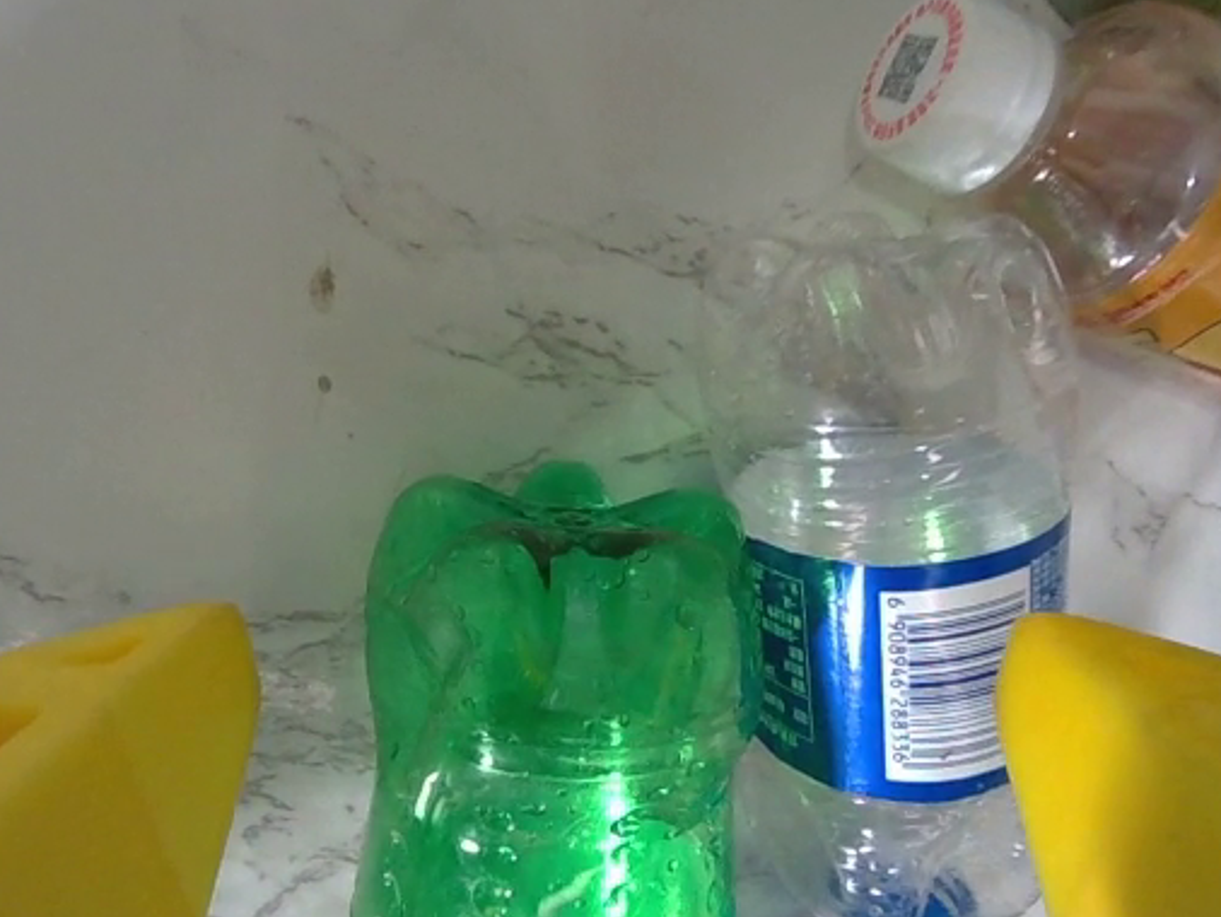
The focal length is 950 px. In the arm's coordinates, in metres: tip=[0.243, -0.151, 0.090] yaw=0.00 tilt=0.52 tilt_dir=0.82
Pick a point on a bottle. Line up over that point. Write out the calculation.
Bottle: pixel (891, 377)
Spot straight below the gripper: (533, 548)
Gap right in the image ≈ 0.055 m
Gap up in the image ≈ 0.022 m
Image right, in the arm's axes = (cos(yaw), sin(yaw)) = (cos(0.00), sin(0.00)) = (1.000, 0.000)
Image up, in the arm's axes = (-sin(yaw), cos(yaw)) = (0.000, 1.000)
Move = gap right × image right + gap up × image up = 0.055 × (1.000, 0.000) + 0.022 × (0.000, 1.000) = (0.055, 0.022) m
Target = tip + move = (0.243, -0.151) + (0.055, 0.022) = (0.298, -0.129) m
Distance to move = √(0.055² + 0.022²) = 0.059 m
Lined up to begin with (within 0.02 m)? 0.059 ≥ 0.02, so no
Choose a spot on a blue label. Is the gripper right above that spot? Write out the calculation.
Blue label: pixel (879, 655)
Spot straight below the gripper: (533, 548)
Gap right in the image ≈ 0.052 m
Gap up in the image ≈ -0.020 m
Image right, in the arm's axes = (cos(yaw), sin(yaw)) = (cos(0.00), sin(0.00)) = (1.000, 0.000)
Image up, in the arm's axes = (-sin(yaw), cos(yaw)) = (0.000, 1.000)
Move = gap right × image right + gap up × image up = 0.052 × (1.000, 0.000) + (-0.020) × (0.000, 1.000) = (0.052, -0.020) m
Target = tip + move = (0.243, -0.151) + (0.052, -0.020) = (0.295, -0.171) m
Distance to move = √(0.052² + (-0.020)²) = 0.056 m
Lined up (within 0.02 m)? 0.056 ≥ 0.02, so no
